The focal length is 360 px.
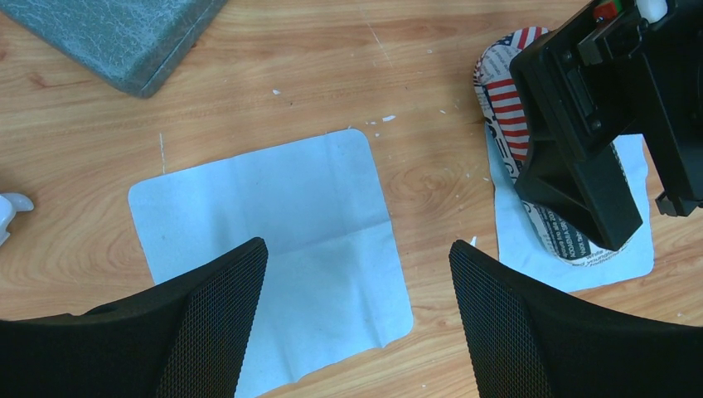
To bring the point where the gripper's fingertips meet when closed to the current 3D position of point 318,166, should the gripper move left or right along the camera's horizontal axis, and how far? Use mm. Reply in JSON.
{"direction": "left", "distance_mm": 22}

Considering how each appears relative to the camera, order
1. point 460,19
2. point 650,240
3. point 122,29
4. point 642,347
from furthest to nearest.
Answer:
point 650,240
point 460,19
point 122,29
point 642,347

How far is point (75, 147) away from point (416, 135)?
0.19 m

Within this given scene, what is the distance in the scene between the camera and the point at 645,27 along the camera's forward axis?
4.62 inches

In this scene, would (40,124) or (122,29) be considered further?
(40,124)

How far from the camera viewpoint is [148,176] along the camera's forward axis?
0.19m

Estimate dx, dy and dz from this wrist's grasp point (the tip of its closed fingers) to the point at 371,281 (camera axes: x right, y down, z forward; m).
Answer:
(0.009, 0.030, 0.071)

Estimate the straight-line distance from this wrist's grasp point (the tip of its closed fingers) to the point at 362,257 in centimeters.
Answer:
7.2

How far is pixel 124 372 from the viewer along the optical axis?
0.204ft

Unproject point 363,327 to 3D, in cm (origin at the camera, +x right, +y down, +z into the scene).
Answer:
(0.4, 7.6, 21.9)

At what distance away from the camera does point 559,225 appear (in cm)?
22.4

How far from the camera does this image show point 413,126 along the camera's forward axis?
230 mm

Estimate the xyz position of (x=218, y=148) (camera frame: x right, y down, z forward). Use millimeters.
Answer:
(-78, -30, 199)

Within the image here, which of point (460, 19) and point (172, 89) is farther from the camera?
point (460, 19)

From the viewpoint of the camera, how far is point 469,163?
24.0 cm

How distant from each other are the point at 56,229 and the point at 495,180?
25.7 centimetres

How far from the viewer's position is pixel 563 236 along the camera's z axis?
226 millimetres

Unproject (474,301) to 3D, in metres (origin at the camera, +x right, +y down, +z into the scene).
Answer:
(0.039, 0.033, 0.121)

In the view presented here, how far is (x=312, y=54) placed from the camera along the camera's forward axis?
0.702ft

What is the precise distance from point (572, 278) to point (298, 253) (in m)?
0.20

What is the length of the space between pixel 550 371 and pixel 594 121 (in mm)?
106

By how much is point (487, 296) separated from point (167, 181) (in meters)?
0.17

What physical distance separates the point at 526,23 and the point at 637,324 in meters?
0.25

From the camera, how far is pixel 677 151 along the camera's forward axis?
13.0 centimetres

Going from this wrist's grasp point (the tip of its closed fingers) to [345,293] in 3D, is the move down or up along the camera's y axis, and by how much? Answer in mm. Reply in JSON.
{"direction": "down", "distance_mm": 36}

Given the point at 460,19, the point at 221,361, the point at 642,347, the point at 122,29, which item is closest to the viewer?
the point at 642,347

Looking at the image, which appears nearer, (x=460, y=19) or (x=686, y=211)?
(x=686, y=211)
